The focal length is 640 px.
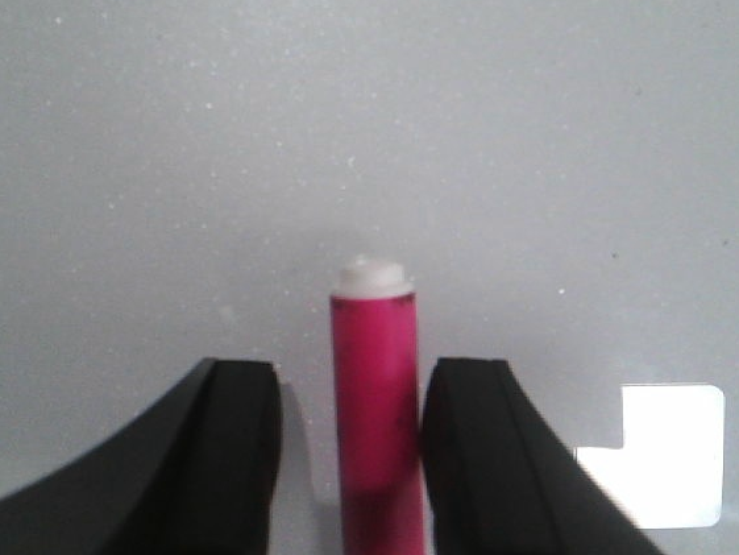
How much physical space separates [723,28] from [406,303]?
0.077 meters

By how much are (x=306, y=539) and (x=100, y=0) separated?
10.9 centimetres

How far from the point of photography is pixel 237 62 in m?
0.119

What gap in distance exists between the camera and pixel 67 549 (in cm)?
6.2

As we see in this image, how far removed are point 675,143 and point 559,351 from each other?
1.73 inches

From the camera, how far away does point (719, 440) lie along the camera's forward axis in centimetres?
12.6

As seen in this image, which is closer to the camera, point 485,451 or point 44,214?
point 485,451

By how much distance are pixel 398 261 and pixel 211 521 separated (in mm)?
61

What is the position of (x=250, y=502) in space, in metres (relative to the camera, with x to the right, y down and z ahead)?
(-0.015, 0.028, 0.082)

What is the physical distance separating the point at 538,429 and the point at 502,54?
6.7 centimetres

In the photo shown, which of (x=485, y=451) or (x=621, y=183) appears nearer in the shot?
(x=485, y=451)

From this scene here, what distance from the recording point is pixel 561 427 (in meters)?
0.126

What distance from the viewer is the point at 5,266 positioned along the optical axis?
12.2cm

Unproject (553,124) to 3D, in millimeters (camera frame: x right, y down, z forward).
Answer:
(34, -28, 120)

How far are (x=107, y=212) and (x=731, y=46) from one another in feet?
0.392

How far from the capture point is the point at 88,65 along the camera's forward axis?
0.119 metres

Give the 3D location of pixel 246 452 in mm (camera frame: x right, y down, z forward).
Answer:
(-16, 23, 87)

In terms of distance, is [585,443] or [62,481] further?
[585,443]

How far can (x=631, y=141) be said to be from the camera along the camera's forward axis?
0.121m

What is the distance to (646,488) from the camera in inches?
5.00

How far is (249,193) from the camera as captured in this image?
0.397 ft
